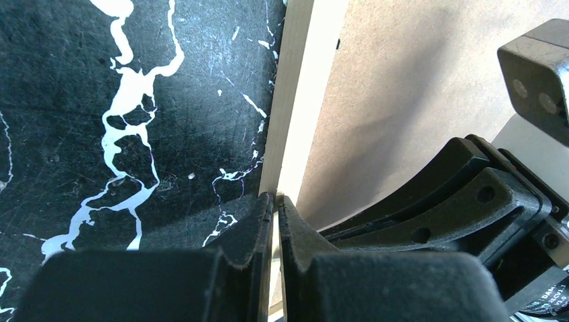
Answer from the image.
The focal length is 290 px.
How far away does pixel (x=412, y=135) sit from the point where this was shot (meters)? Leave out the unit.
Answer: 0.203
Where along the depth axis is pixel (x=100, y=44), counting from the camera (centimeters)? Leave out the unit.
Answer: 8.1
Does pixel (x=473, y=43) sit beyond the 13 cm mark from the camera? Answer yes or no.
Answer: yes
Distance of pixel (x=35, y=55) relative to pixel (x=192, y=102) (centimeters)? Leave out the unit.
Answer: 4.5
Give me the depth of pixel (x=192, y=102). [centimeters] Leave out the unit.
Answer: 10.7
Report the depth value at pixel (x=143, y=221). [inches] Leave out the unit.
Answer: 4.9
